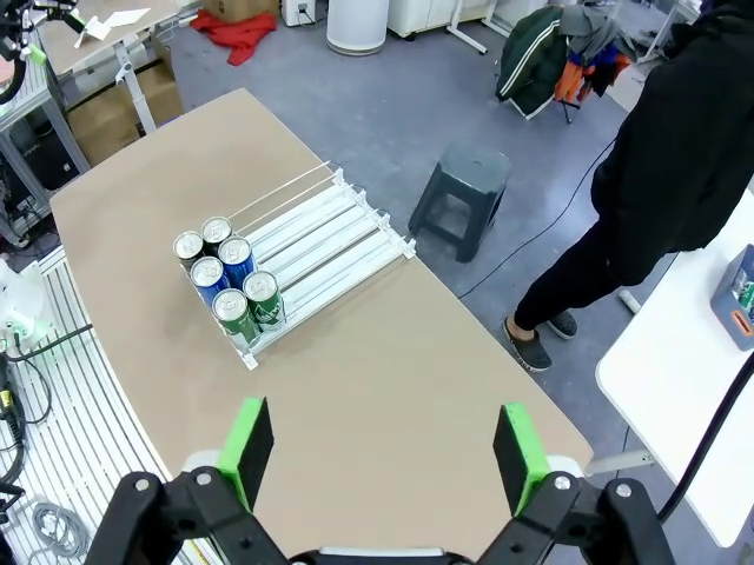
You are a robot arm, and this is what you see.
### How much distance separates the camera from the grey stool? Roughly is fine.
1.6 m

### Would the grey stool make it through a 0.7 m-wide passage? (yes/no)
yes

